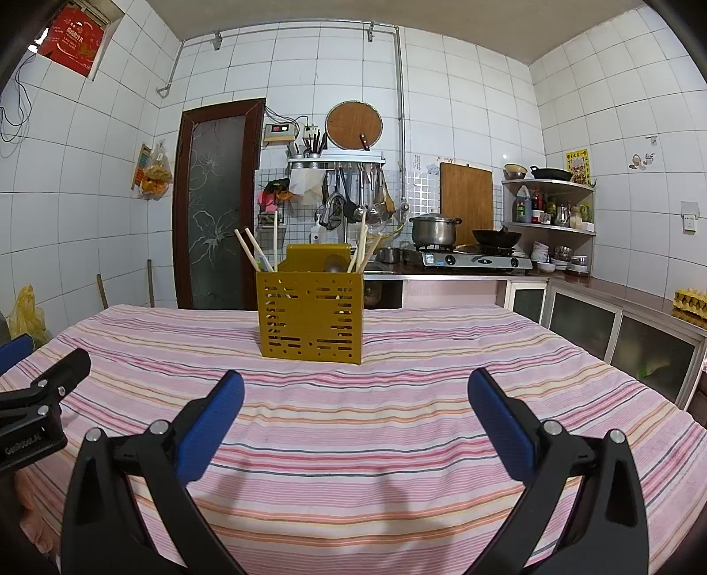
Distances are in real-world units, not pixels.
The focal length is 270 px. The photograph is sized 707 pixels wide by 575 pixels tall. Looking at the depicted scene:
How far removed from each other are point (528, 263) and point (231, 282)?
188.2 cm

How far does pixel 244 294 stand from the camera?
68.52 inches

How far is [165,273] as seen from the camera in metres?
1.630

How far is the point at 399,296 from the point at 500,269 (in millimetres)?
616

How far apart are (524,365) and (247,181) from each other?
1.765 metres

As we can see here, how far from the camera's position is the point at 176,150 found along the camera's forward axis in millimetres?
1453

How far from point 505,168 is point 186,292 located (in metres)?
2.537

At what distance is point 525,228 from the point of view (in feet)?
5.734

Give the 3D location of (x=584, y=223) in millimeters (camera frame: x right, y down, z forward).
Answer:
(1593, -459, 1337)

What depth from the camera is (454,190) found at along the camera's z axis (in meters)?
1.696

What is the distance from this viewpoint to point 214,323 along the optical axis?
1.648ft

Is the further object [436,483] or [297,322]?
[297,322]

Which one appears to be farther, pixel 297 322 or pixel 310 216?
pixel 310 216

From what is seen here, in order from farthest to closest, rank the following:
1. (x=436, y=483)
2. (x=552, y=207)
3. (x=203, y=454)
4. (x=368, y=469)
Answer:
(x=552, y=207)
(x=368, y=469)
(x=436, y=483)
(x=203, y=454)

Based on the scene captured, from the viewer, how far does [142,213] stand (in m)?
1.443

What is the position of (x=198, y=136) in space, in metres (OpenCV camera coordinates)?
(-1.109, -1.086, 1.473)

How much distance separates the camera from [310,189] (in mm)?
1486

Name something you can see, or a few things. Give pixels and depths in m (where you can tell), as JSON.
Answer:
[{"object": "counter", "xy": [628, 301]}, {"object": "striped tablecloth", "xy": [398, 354], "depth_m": 0.398}, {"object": "wok", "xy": [497, 239], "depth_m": 1.395}, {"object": "corner shelf", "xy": [548, 227], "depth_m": 1.461}, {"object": "steel pot", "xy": [433, 230], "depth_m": 1.347}, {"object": "yellow perforated utensil holder", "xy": [310, 316], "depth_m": 0.377}]
